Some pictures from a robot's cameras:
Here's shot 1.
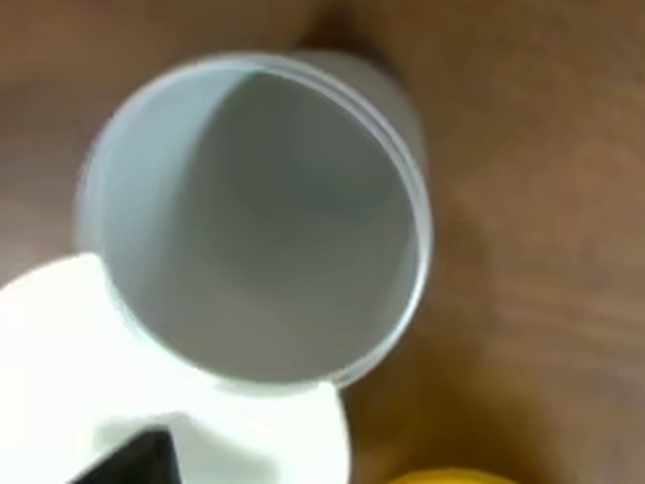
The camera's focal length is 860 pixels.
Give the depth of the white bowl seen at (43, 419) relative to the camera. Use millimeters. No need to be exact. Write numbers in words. three hundred nine millimetres
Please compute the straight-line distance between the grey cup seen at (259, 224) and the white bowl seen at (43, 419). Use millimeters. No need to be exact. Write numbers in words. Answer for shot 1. one hundred four millimetres
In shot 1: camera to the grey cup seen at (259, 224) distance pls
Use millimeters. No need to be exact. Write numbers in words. two hundred seventy-three millimetres
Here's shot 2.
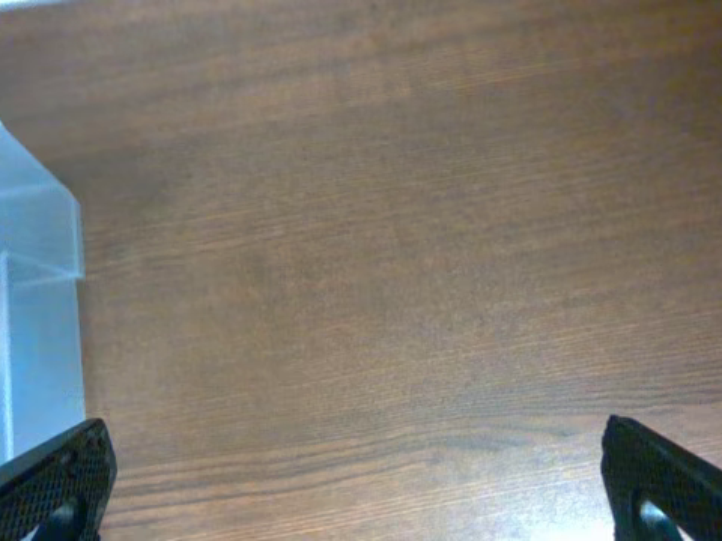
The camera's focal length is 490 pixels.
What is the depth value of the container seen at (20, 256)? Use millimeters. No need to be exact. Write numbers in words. two hundred sixty-four millimetres
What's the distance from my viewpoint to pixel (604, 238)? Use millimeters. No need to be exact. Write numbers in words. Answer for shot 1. two hundred sixty-one millimetres
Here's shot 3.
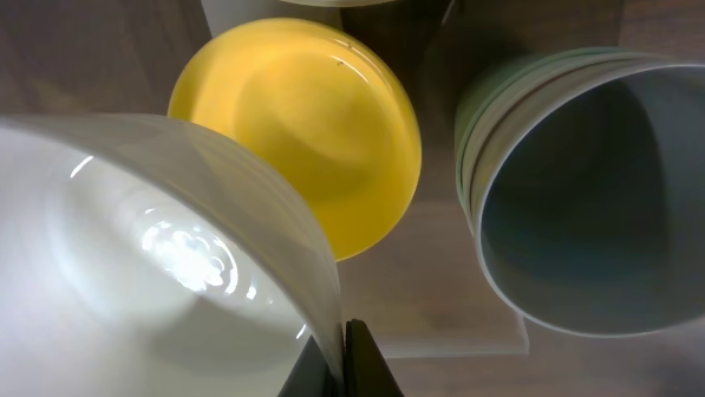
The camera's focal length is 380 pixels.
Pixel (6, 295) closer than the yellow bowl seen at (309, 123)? yes
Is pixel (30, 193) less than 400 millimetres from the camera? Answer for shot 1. yes
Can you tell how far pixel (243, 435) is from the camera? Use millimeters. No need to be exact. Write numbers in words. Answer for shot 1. three hundred ten millimetres
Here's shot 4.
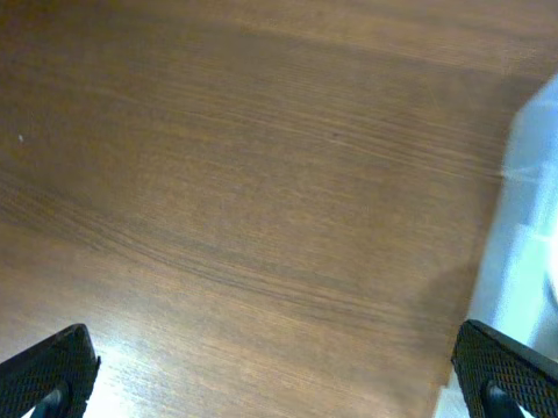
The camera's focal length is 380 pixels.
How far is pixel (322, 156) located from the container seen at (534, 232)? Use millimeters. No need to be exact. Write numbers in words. two hundred eight millimetres
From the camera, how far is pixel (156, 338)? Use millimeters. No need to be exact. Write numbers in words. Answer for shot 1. two hundred eleven millimetres
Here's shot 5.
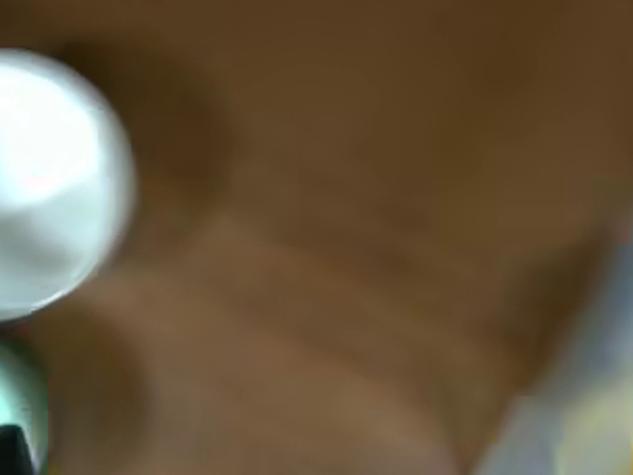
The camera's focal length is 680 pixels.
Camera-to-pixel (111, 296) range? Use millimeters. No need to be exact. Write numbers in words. three hundred seventy-five millimetres
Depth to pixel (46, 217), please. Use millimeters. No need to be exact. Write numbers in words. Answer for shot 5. three hundred seventy-two millimetres
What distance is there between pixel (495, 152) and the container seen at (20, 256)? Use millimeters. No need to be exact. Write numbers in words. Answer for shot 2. three hundred thirty-two millimetres
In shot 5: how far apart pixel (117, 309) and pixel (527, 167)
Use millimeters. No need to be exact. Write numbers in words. two hundred thirty-four millimetres
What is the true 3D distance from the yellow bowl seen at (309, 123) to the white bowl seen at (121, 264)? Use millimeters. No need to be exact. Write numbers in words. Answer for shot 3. one hundred twenty-four millimetres
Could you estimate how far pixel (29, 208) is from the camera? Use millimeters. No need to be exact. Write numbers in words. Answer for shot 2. two hundred eighty-five millimetres
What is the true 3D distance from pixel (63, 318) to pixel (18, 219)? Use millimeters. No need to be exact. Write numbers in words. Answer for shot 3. thirty-six millimetres
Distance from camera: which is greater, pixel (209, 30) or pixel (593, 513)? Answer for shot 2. pixel (209, 30)
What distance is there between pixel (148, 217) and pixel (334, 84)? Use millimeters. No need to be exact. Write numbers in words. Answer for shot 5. one hundred twenty-two millimetres
